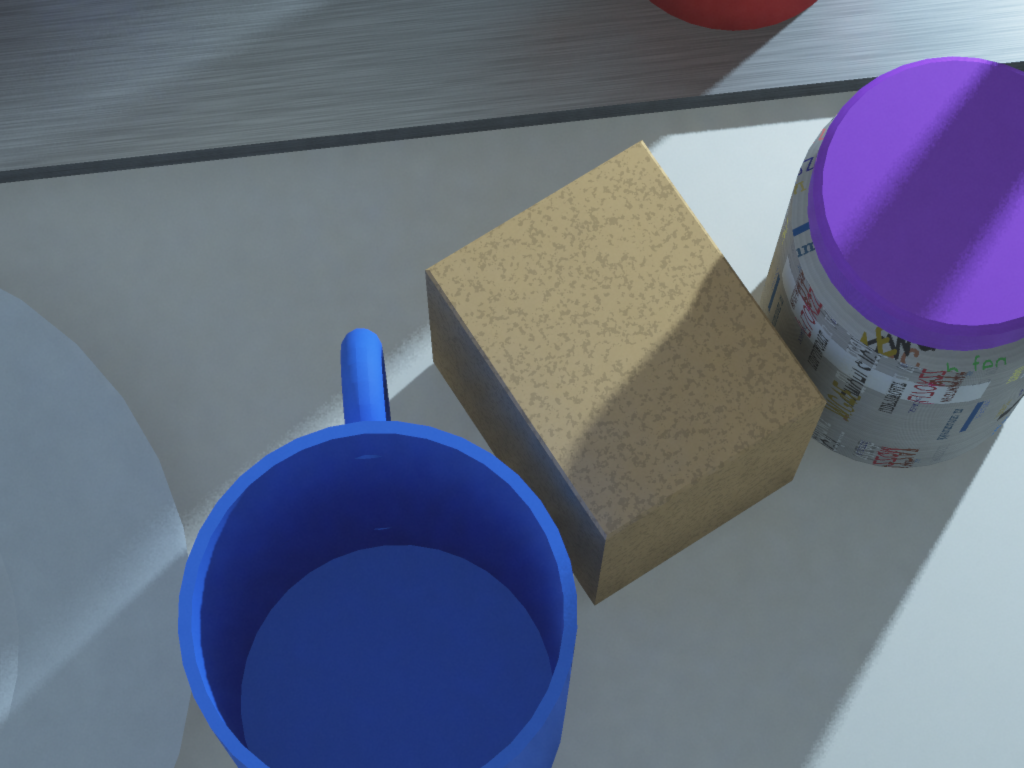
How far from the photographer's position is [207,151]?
709 mm

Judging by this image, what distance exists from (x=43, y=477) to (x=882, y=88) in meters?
0.25

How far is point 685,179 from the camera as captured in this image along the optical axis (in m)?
0.71

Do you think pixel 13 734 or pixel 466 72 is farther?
pixel 466 72

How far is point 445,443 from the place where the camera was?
572 mm

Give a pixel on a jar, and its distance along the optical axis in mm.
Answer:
[910, 263], 586 mm

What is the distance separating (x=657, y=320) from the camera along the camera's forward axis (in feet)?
2.03

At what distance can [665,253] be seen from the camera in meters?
0.62

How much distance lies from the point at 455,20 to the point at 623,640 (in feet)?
0.60

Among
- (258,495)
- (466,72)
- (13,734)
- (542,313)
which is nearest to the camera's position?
(258,495)

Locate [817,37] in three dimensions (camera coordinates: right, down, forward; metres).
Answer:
(0.087, -0.099, 0.717)

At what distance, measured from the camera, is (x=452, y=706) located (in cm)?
66.6

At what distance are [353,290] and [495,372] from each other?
0.10 meters

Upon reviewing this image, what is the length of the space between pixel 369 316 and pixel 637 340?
0.359ft

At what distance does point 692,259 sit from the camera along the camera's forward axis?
0.62 metres

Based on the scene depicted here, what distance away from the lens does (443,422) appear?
69.3cm

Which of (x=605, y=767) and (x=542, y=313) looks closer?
(x=542, y=313)

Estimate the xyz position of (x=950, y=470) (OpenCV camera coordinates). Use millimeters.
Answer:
(120, 24, 689)
